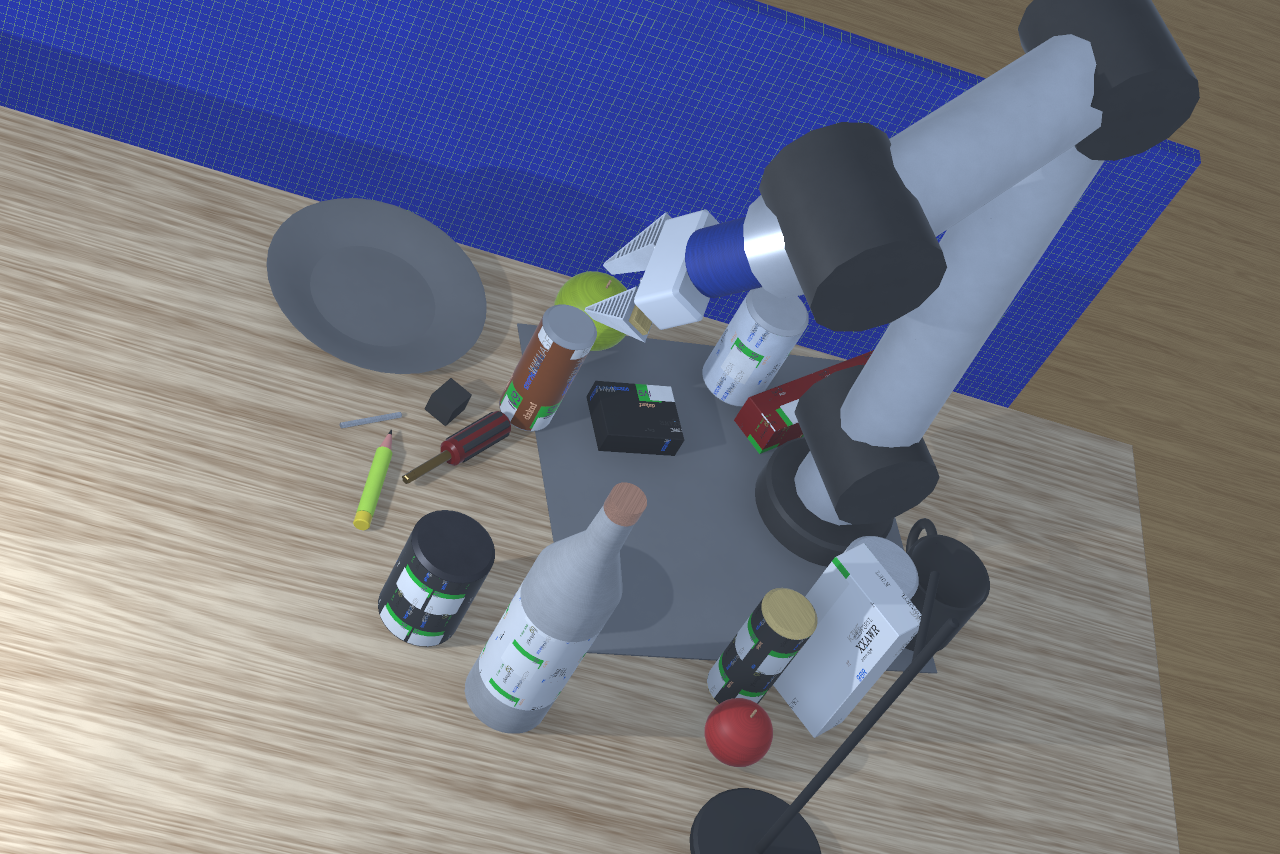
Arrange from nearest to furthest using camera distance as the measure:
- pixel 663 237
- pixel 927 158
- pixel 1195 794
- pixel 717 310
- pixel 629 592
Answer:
pixel 927 158 → pixel 663 237 → pixel 629 592 → pixel 717 310 → pixel 1195 794

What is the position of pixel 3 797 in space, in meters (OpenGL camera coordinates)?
(-0.492, -0.286, -1.814)

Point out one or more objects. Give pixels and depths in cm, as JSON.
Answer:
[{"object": "plate", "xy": [376, 286], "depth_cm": 227.3}, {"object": "marker", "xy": [374, 484], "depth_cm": 211.1}]

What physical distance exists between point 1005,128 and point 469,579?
58.7 cm

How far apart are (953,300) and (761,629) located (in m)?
0.329

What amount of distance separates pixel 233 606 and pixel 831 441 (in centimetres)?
57.6

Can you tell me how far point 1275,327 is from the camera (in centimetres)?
391.2

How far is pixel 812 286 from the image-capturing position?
1670 millimetres

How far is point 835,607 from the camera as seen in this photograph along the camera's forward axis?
2.058 meters

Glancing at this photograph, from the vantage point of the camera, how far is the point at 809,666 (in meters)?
2.109

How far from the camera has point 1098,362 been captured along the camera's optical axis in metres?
3.691

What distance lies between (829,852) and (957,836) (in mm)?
137

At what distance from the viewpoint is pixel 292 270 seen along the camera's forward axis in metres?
2.235

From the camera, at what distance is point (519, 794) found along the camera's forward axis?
6.519ft

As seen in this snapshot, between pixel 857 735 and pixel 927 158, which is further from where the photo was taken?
pixel 857 735

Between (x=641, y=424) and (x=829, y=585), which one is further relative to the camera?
(x=641, y=424)

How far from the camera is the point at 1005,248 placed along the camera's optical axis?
1954 millimetres

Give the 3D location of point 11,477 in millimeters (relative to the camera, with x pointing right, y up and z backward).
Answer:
(-533, -43, -1993)
